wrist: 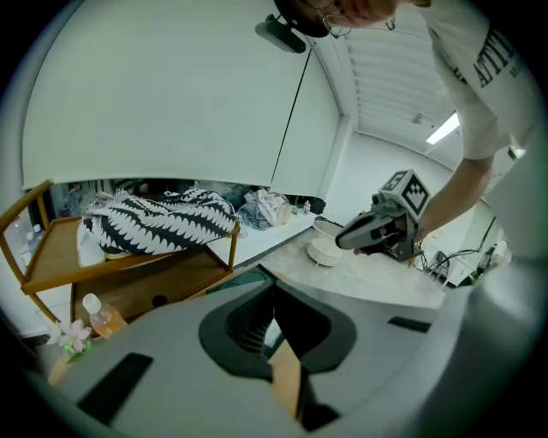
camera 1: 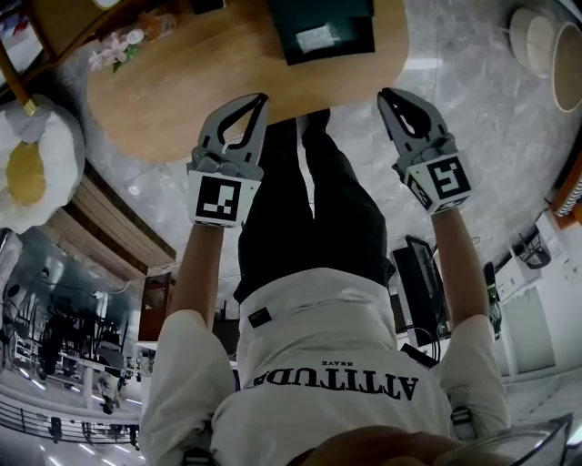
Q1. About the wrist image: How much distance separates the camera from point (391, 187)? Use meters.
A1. roughly 0.18 m

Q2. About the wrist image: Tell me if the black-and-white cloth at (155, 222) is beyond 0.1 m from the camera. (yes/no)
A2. yes

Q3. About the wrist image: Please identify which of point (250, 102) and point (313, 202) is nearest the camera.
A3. point (250, 102)

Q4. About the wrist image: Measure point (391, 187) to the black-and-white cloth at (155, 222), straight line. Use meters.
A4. roughly 0.49 m

